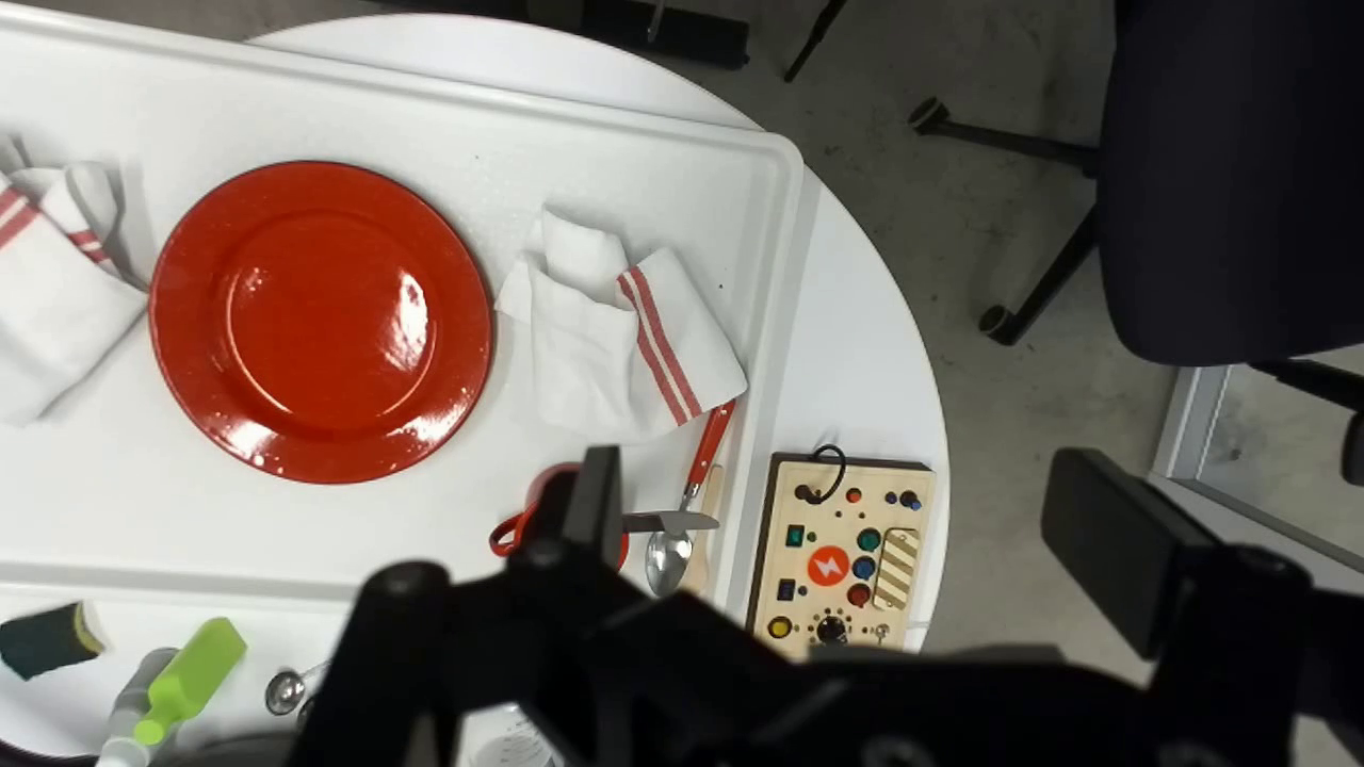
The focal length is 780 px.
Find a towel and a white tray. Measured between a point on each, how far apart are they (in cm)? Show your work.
Towel: at (632, 355), depth ≈ 59.9 cm
White tray: at (140, 512), depth ≈ 65.0 cm
Offset across the image ≈ 43.1 cm
Depth offset = 65.0 − 59.9 = 5.1 cm
Distance = √(offset across the image² + depth offset²) = √(43.1² + 5.1²) = 43.4 cm
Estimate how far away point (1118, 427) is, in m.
1.529
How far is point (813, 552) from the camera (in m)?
0.690
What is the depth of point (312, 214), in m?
0.604
